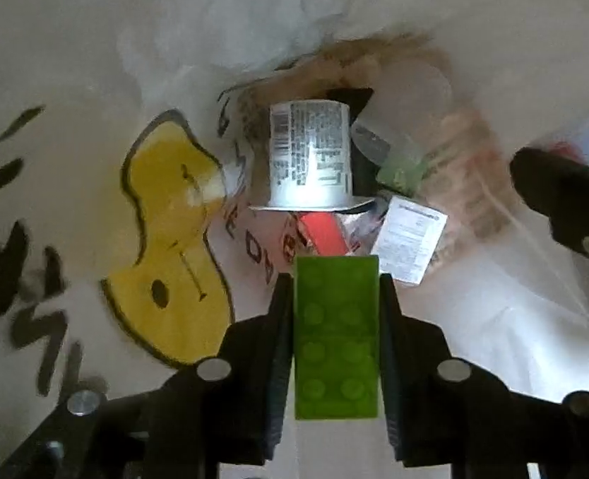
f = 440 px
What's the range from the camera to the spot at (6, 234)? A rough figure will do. The camera sees the spot at (6, 234) at a depth of 7 centimeters.
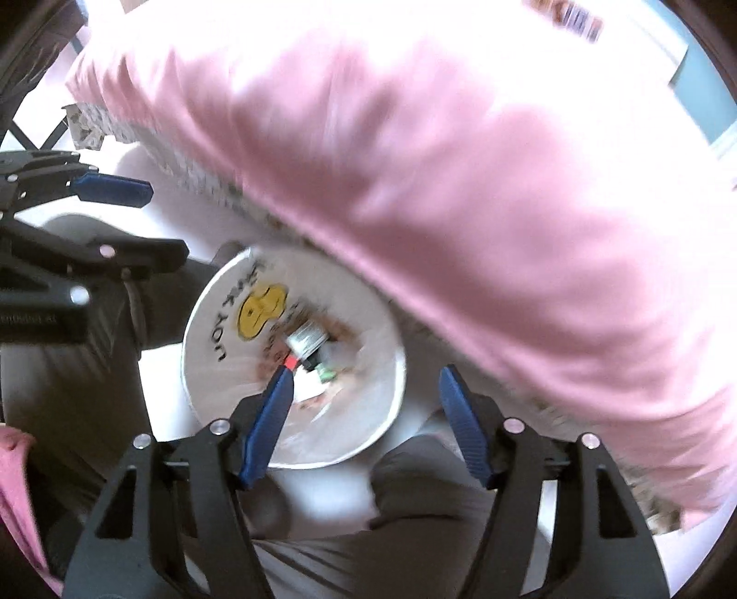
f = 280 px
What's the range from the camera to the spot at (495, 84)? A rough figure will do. The camera sees the spot at (495, 84) at a depth of 8 centimeters.
